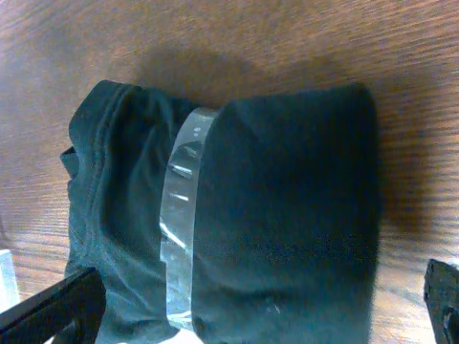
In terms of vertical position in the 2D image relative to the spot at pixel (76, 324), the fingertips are further up.
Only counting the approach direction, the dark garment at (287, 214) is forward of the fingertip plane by 1.9 cm.
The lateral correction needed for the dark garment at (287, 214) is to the right.
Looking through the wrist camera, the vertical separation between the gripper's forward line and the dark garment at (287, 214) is 1.3 cm up.
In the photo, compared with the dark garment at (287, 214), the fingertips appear lower.
